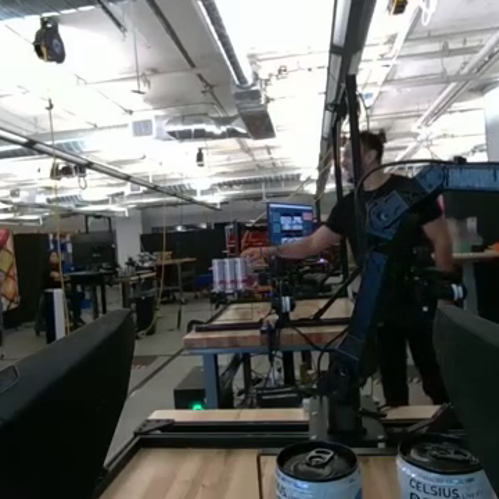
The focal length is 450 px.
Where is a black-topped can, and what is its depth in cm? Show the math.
Position in the image: (318, 469)
Edge pixels: (277, 469), (359, 469)
Apparent size = 359 − 277 = 82 px
Physical size ≈ 5.2 cm
Depth = focal length × physical size ÷ apparent size = 450 × 5.2 ÷ 82 = 28.5 cm
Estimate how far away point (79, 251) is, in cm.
523.0
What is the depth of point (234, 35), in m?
3.464
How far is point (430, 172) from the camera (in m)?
0.659
